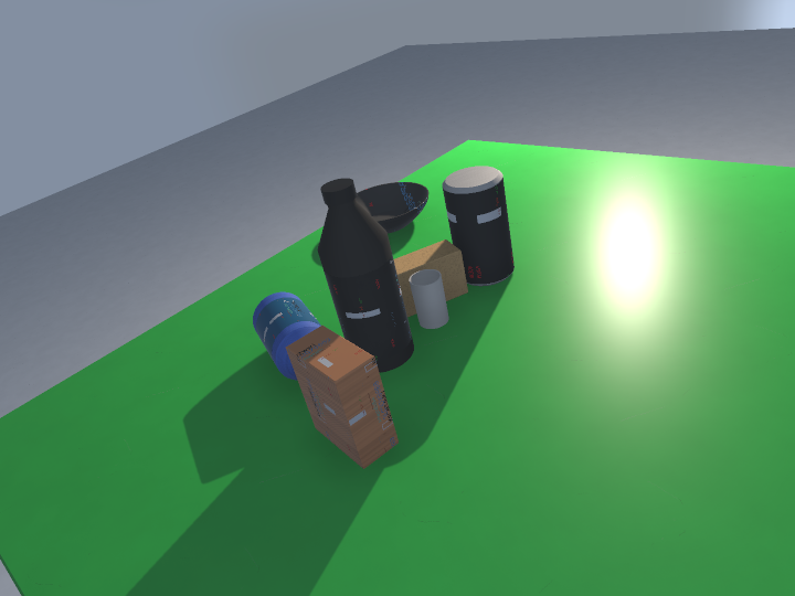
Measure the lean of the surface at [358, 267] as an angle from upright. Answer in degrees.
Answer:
roughly 0°
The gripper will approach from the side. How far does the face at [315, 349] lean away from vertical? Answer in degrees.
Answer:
roughly 90°
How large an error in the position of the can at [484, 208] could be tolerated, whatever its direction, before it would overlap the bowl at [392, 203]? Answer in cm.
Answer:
roughly 12.6 centimeters
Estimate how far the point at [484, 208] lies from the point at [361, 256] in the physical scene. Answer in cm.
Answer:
roughly 17.4 centimeters
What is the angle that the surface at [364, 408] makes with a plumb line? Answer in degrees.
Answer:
roughly 0°
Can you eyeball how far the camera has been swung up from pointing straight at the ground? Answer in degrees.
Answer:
roughly 59°
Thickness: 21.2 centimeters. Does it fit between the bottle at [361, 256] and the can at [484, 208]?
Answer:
no
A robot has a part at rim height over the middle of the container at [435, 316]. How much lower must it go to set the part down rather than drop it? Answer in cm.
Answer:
roughly 4.9 centimeters
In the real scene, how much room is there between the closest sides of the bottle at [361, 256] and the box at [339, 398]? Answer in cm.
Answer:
roughly 4.8 centimeters
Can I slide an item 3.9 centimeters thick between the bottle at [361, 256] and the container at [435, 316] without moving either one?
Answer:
no
